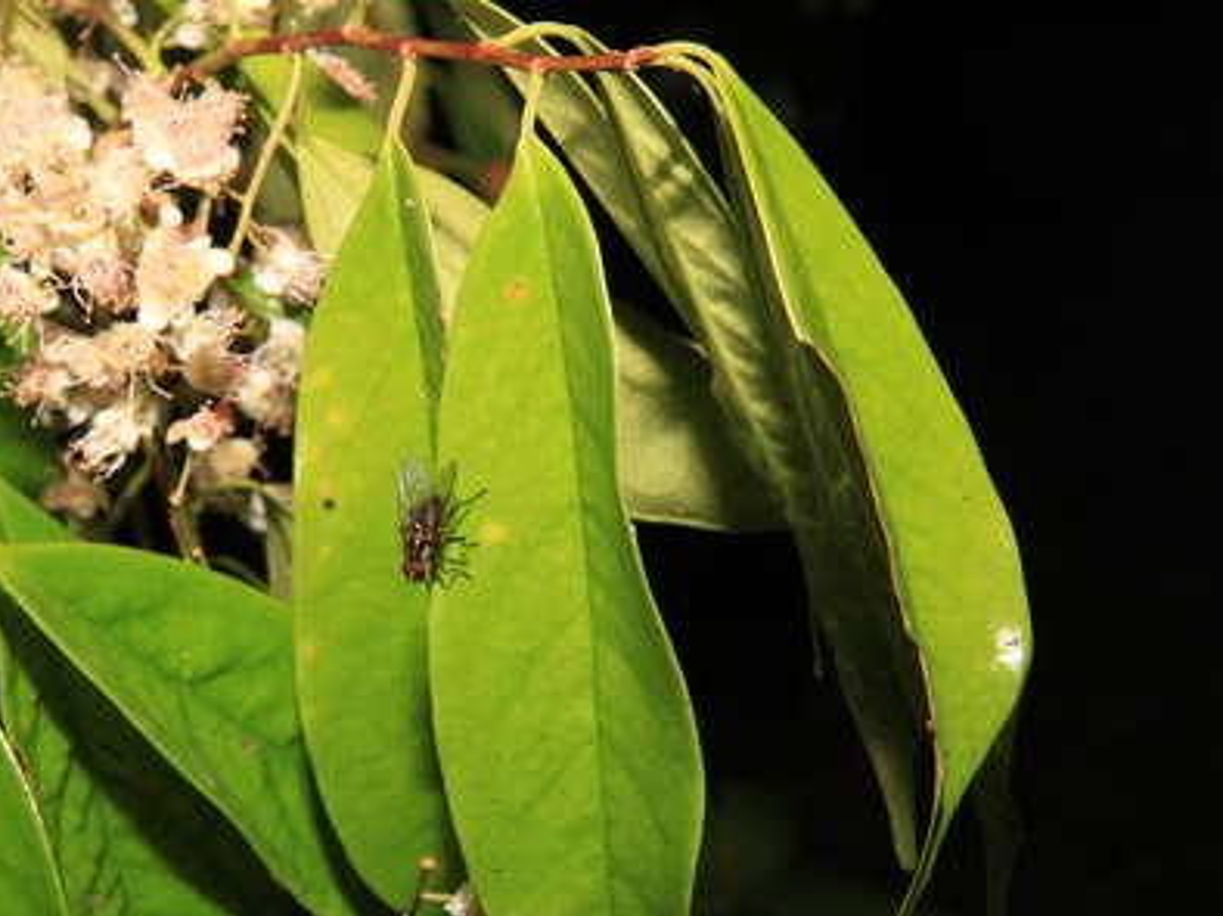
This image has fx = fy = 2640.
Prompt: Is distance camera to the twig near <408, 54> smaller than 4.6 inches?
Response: no

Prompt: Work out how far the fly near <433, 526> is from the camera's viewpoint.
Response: approx. 8 inches

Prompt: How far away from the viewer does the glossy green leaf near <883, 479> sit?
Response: approx. 8 inches

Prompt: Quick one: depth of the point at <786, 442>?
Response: approx. 8 inches

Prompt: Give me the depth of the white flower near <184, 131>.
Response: approx. 9 inches

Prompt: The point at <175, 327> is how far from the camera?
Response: approx. 9 inches

